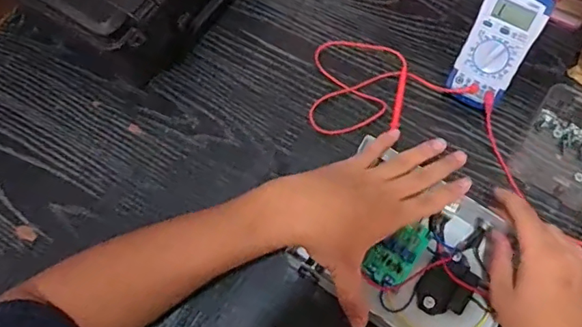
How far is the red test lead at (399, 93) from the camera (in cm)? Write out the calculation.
Edges: (318, 70), (478, 86)
True size ~ 18.7 cm
Apparent size = sqrt((478 - 318)**2 + (86 - 70)**2) = 161 px
Focal length ~ 520 px
Depth = focal length * true size / apparent size = 520 * 18.7 / 161 = 60.4 cm
